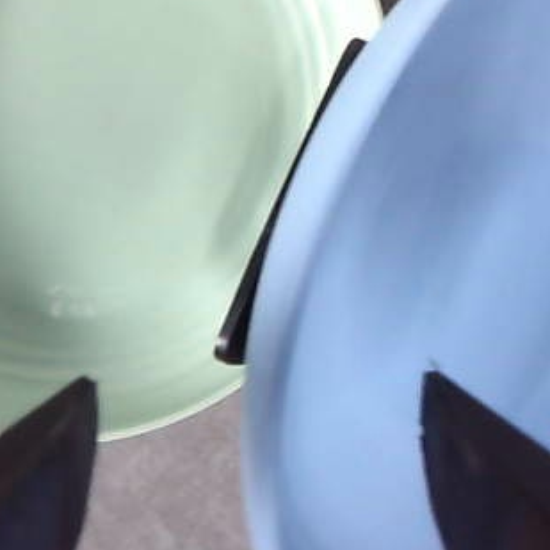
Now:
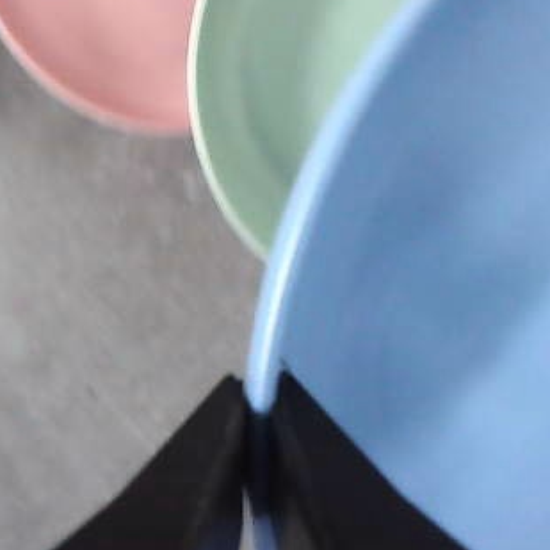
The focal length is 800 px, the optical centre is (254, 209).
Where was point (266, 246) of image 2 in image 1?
out of view
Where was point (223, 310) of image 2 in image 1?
hidden
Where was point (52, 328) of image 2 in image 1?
out of view
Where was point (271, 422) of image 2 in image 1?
on the gripper
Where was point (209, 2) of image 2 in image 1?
out of view
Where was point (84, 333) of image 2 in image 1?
out of view
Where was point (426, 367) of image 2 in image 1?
out of view
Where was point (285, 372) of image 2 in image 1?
on the gripper
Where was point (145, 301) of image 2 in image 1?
out of view
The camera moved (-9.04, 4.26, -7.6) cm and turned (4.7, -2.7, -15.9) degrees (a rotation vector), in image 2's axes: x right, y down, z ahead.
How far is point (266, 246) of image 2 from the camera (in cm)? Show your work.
Match in image 1: out of view, so can't triangulate
Depth ≈ 30.9 cm
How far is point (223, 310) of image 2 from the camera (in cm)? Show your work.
Match in image 1: hidden, so can't triangulate
Depth ≈ 40.6 cm
